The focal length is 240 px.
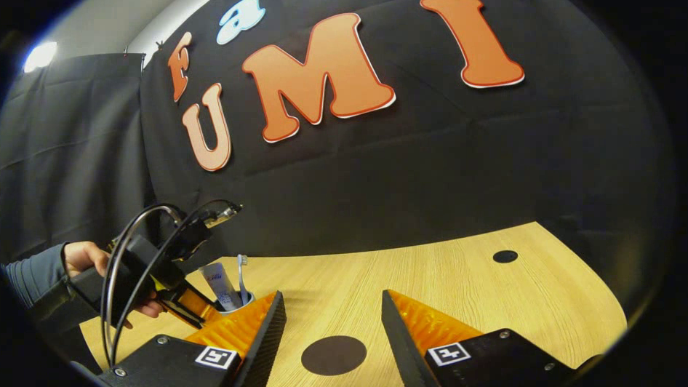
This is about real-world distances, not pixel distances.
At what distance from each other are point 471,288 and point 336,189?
15.88 inches

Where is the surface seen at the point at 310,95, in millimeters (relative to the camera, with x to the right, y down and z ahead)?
(-78, -273, 523)

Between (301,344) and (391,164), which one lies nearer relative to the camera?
(301,344)

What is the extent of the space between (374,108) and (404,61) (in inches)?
5.68

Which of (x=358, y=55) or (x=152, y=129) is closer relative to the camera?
(x=358, y=55)

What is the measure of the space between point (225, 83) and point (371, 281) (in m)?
0.782

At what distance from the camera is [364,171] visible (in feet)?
1.783

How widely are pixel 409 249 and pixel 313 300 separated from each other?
0.270m

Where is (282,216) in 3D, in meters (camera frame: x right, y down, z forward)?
(-0.182, 0.078, 0.674)

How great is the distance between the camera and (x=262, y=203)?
687mm

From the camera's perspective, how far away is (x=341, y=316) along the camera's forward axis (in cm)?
35.1

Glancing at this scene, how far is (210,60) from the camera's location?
62.0 cm

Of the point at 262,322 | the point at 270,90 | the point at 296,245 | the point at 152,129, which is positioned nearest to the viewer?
the point at 262,322

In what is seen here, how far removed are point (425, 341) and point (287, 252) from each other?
0.680 metres

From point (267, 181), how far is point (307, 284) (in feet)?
1.151

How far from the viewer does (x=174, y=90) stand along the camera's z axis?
0.755 m

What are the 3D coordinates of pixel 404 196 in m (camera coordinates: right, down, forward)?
(0.141, 0.009, 0.530)

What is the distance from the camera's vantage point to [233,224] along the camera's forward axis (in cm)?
76.7

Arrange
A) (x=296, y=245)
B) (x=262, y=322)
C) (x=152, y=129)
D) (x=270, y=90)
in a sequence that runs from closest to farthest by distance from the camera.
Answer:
1. (x=262, y=322)
2. (x=270, y=90)
3. (x=296, y=245)
4. (x=152, y=129)

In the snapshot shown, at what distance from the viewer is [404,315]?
0.353 ft

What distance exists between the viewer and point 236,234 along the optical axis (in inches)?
30.59

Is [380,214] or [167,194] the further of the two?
[167,194]

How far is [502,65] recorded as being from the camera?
343mm
